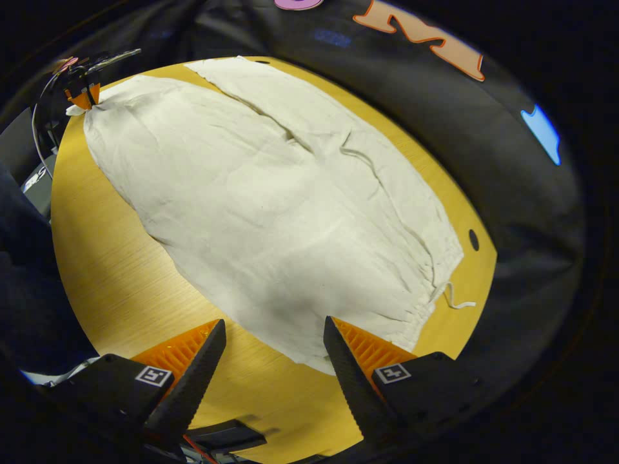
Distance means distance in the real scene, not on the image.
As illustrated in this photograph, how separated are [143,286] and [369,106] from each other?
0.62 m

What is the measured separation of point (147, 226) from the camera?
156 mm

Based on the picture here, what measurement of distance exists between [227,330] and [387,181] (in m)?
0.29

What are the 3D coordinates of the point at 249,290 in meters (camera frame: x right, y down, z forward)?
(-0.050, 0.057, 0.164)

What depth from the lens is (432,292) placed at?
0.740 feet

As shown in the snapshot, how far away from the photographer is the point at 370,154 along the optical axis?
0.985ft

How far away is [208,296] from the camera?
6.06 inches

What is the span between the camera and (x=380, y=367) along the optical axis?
0.254 feet

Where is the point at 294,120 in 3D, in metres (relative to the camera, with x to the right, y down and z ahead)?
(-0.015, -0.196, 0.275)

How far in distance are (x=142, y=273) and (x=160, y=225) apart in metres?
0.06

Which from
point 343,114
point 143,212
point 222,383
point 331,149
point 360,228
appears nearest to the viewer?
point 222,383

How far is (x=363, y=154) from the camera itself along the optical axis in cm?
29.1

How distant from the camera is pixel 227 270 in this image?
165 millimetres

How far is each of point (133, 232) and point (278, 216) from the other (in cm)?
15.1

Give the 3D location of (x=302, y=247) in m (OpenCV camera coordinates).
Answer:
(-0.007, 0.017, 0.193)

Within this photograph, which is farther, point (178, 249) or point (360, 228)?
point (360, 228)

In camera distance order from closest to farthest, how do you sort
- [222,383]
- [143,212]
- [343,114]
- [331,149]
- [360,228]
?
[222,383] → [143,212] → [360,228] → [331,149] → [343,114]

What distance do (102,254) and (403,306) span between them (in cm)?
32.9

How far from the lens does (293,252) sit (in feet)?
0.62

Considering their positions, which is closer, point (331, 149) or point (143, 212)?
point (143, 212)

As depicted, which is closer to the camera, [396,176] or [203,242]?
[203,242]

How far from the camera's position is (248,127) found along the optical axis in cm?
24.0

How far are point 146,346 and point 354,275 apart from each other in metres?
0.22
